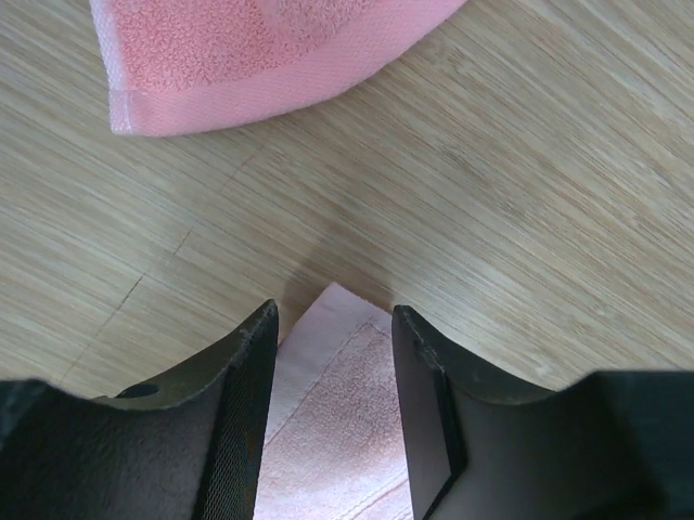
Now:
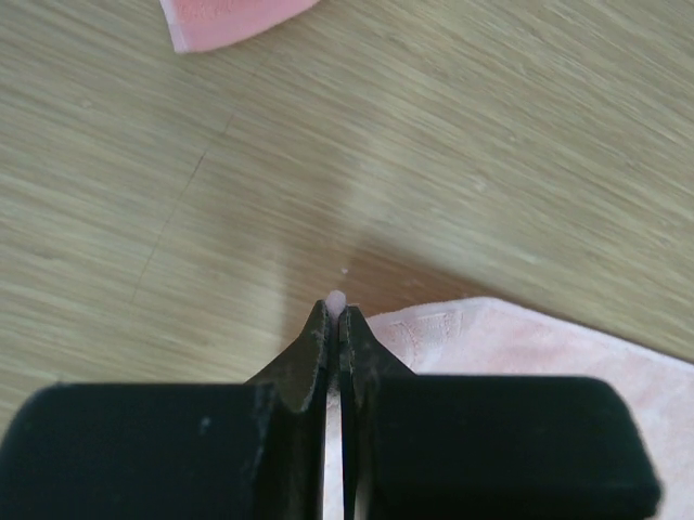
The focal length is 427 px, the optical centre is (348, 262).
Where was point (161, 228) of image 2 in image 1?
[67, 369]
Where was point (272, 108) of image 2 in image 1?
[254, 228]
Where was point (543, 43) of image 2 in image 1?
[671, 188]
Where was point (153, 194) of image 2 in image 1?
[60, 323]
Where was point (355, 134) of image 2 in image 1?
[372, 279]
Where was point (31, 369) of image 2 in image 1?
out of view
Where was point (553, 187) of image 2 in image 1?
hidden
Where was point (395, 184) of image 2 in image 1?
hidden
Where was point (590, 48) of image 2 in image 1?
out of view
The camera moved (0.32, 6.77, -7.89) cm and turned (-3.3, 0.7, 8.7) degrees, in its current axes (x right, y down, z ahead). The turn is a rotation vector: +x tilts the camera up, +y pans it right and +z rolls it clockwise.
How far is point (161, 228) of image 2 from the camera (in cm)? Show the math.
Same point in image 1: (67, 369)
Lens distortion: small
Corrected for the turn = (67, 369) rotated by (3.3, -0.7, -8.7) degrees = (81, 385)
Shift in y = 385 − 228 = 157 px
Pixels from centre = 385 − 262 = 123 px
Depth = (focal length × move down − pixels from centre × move ahead) ÷ shift = (427 × 6.77 − 123 × (-7.89)) ÷ 157 = (2890.79 − (-970.47)) ÷ 157 = 3861.26 ÷ 157 = 24.6 cm
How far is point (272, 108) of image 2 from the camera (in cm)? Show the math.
Same point in image 1: (254, 228)
Lens distortion: small
Corrected for the turn = (254, 228) rotated by (3.3, -0.7, -8.7) degrees = (242, 218)
Shift in y = 218 − 108 = 110 px
Pixels from centre = 218 − 262 = -44 px
Depth = (focal length × move down − pixels from centre × move ahead) ÷ shift = (427 × 6.77 − (-44) × (-7.89)) ÷ 110 = (2890.79 − 347.16) ÷ 110 = 2543.63 ÷ 110 = 23.1 cm
